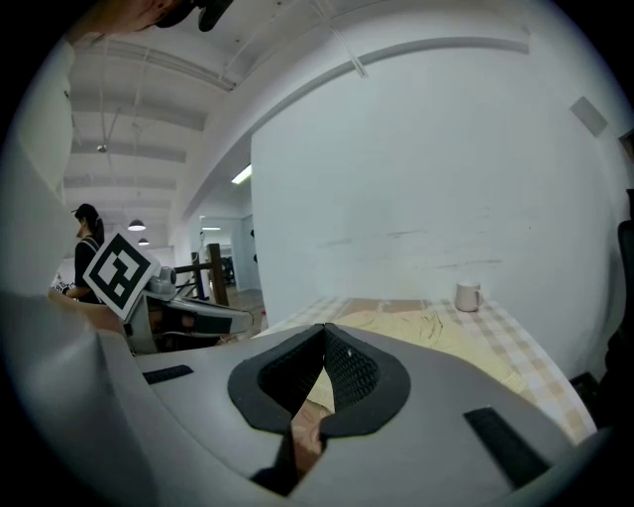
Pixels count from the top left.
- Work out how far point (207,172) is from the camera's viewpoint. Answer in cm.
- Around 155.7 cm
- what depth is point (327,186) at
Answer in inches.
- Around 28.8 in
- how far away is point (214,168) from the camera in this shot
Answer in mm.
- Around 1445 mm
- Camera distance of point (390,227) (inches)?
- Around 23.4 in
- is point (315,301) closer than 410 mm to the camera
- No
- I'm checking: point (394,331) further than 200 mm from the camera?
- Yes
